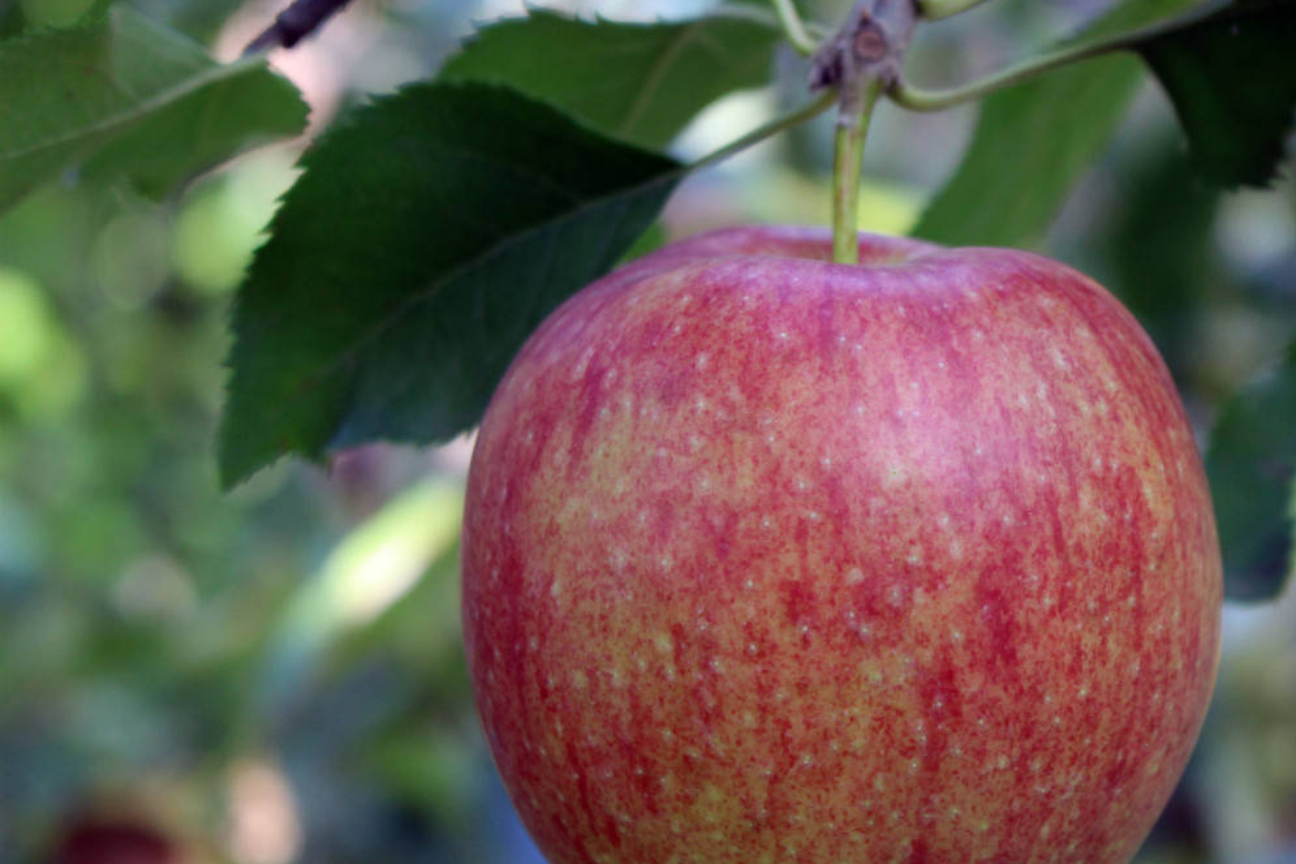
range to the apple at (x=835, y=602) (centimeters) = 22.1
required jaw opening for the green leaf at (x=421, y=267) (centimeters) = 3.2
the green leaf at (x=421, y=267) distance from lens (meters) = 0.264
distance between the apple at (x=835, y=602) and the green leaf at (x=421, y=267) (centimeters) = 7.2
